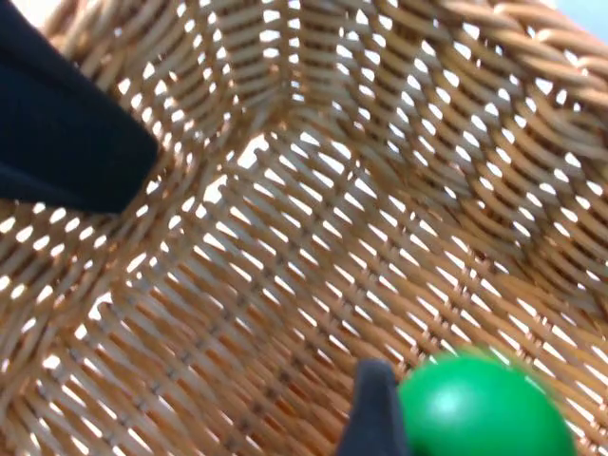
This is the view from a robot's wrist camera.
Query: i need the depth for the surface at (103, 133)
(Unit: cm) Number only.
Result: 14.1
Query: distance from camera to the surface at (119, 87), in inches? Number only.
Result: 5.9
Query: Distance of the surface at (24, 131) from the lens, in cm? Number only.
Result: 12.5
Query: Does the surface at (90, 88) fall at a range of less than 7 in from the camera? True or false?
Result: True.
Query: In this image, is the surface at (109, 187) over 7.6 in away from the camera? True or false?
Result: False.
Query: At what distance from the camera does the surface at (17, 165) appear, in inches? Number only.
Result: 5.0
